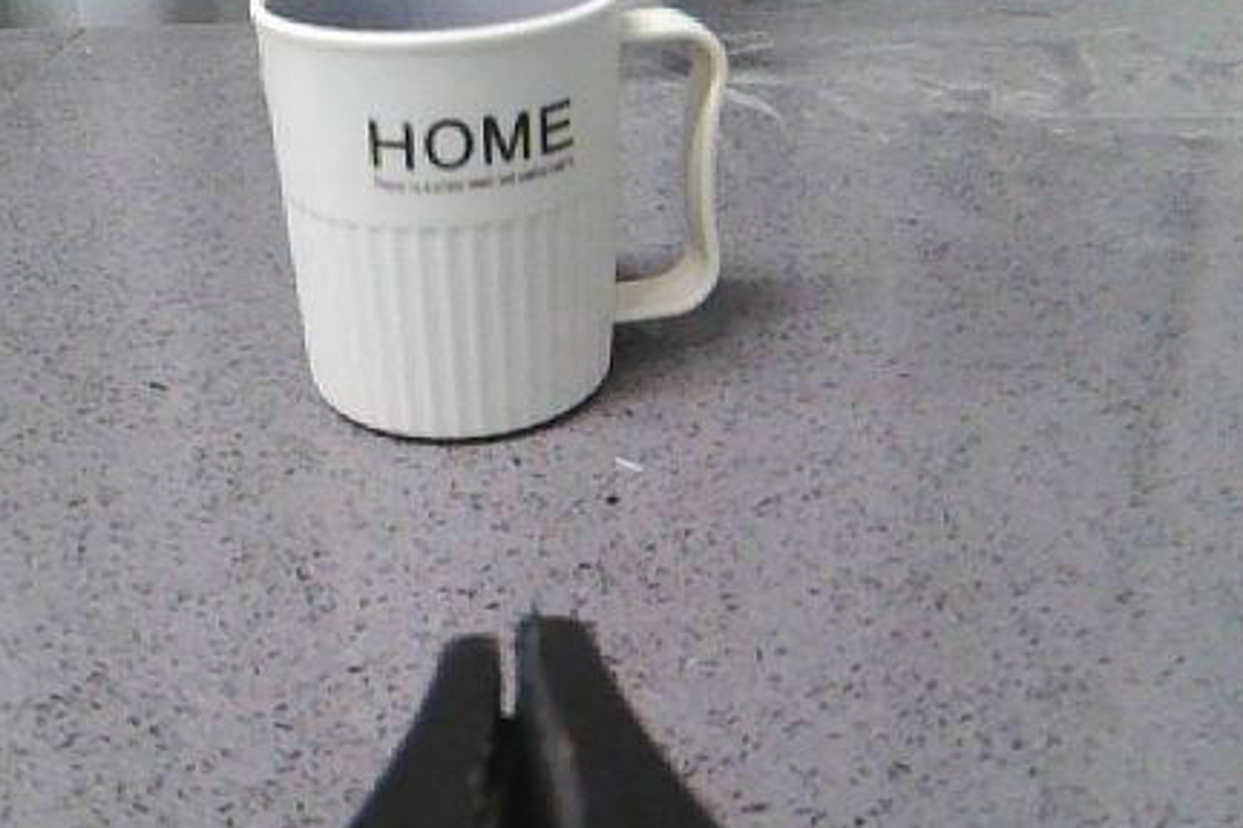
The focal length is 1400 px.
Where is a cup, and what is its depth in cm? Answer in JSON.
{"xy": [438, 79], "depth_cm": 26.8}
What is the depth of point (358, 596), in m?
0.27
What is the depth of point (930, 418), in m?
0.32
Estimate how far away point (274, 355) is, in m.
0.36
